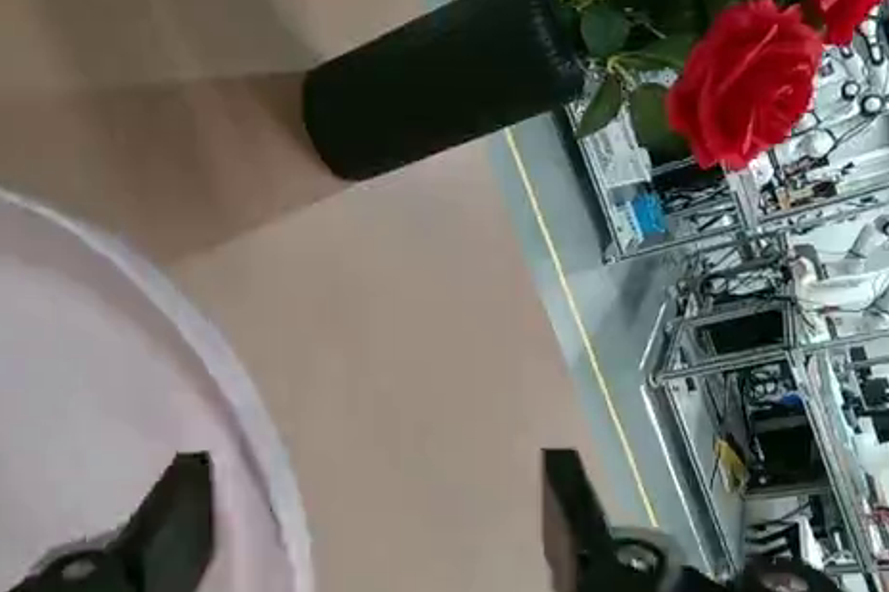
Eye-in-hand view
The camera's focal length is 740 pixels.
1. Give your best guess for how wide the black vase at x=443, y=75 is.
9.2 centimeters, roughly.
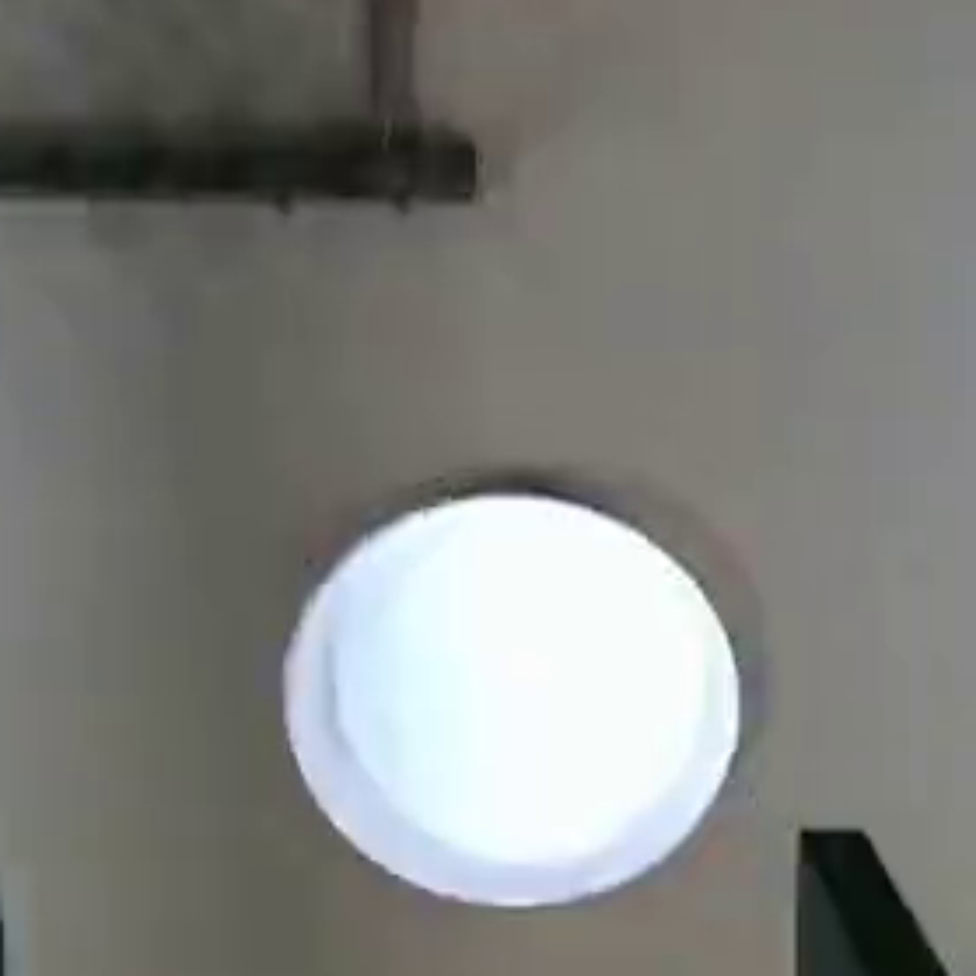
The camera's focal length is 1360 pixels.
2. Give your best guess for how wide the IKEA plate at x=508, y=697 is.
19.2 centimeters, roughly.
